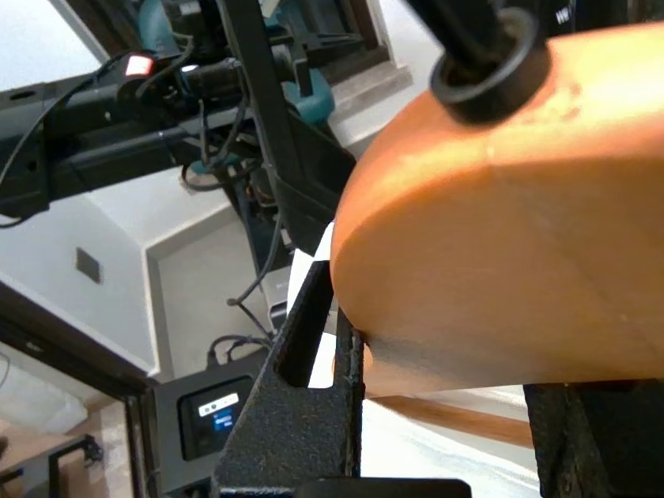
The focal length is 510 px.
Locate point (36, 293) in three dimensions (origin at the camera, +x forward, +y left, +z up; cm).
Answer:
(133.4, 71.3, -10.8)

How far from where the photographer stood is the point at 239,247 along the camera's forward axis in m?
1.909

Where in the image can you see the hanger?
(639,226)

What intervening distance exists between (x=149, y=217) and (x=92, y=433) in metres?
0.715

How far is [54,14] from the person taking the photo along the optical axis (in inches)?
57.46

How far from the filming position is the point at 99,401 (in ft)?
5.359

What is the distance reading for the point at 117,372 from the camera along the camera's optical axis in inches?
61.52

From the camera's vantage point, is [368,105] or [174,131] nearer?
[174,131]

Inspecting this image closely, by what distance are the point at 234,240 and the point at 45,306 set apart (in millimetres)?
713

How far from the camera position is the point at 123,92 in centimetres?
54.1

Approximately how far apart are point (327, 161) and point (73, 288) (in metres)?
1.316

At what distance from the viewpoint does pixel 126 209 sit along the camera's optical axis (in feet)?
5.996

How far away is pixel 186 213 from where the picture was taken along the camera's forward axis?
189.9 centimetres

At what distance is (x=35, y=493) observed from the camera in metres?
1.451

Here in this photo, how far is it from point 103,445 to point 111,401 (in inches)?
5.14

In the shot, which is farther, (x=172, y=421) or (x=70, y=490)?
(x=70, y=490)

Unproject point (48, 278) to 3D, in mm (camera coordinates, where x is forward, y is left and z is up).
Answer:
(1393, 716, -75)
